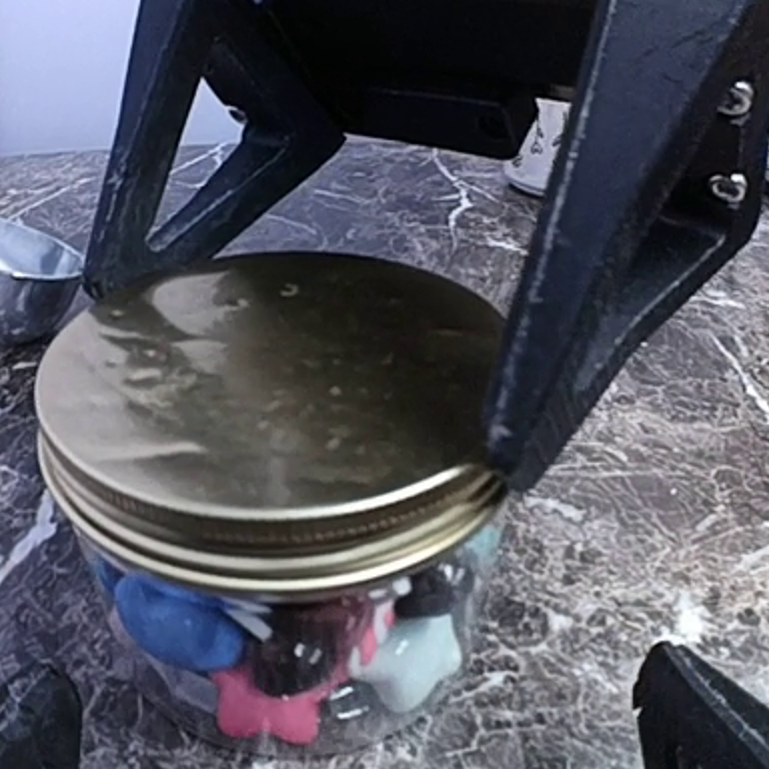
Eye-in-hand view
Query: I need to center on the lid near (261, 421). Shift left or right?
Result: Left
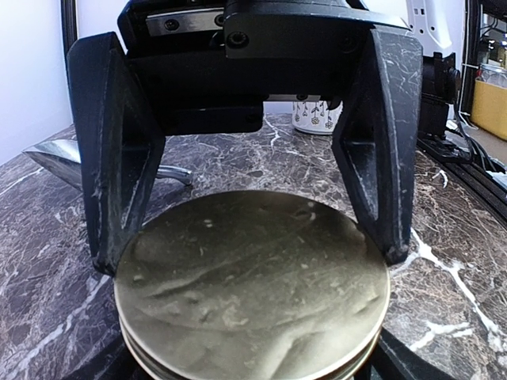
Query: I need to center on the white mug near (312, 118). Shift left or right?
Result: Right
